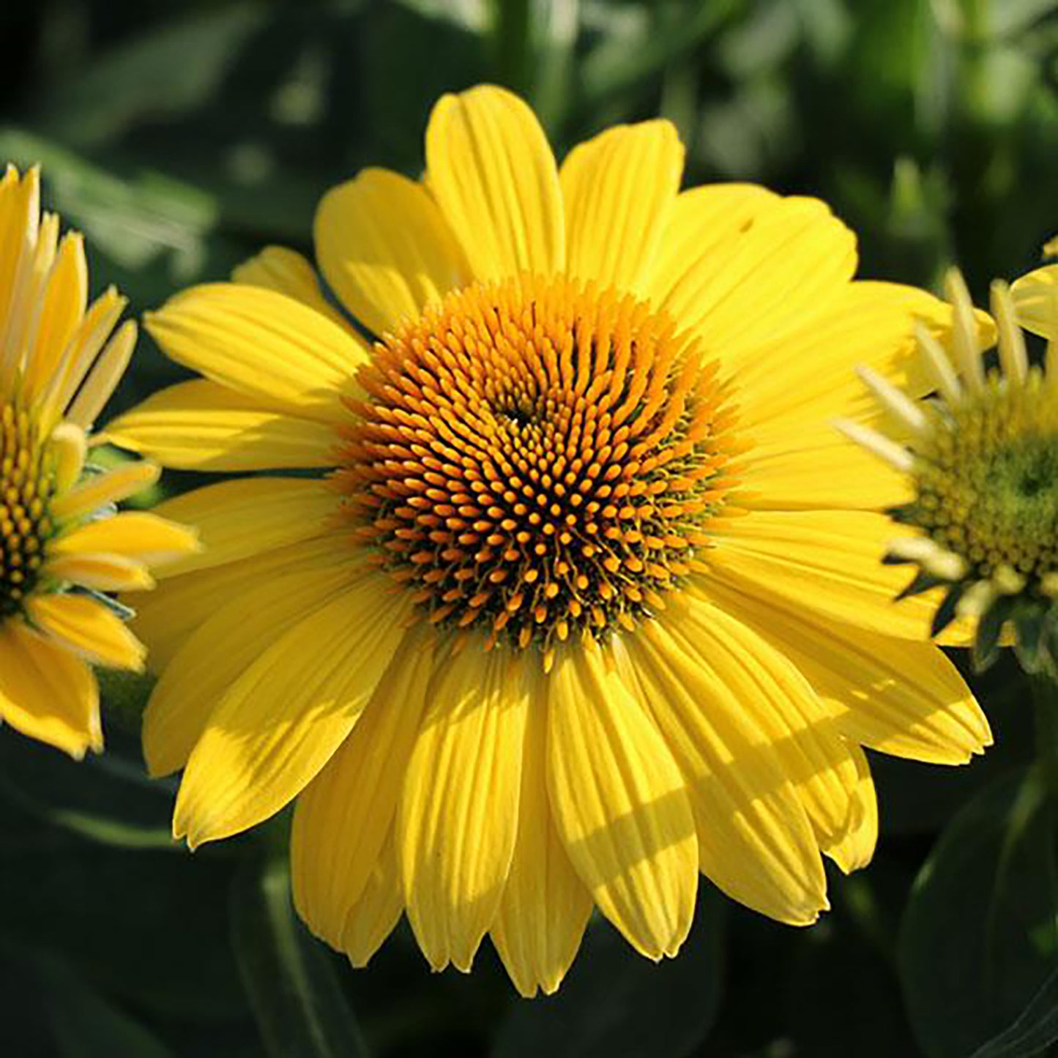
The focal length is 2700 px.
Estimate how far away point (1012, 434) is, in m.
0.229
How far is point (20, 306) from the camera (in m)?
0.246
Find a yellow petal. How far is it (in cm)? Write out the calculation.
Position in the image: (463, 803)
Edge pixels: (437, 968), (478, 644)
Span in pixels = √((478 - 437)² + (968 - 644)²) = 327 px
Physical span ≈ 3.0 cm
Distance = focal length × physical span / span in pixels = 2700 × 3.0 / 327 = 24.8 cm
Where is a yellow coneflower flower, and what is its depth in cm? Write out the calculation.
Position in the image: (539, 550)
Edge pixels: (507, 93), (545, 988)
Span in pixels = √((545 - 507)² + (988 - 93)²) = 896 px
Physical span ≈ 8.5 cm
Distance = focal length × physical span / span in pixels = 2700 × 8.5 / 896 = 25.6 cm
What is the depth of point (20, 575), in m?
0.237
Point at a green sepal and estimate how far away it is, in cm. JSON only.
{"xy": [991, 632], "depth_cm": 22.1}
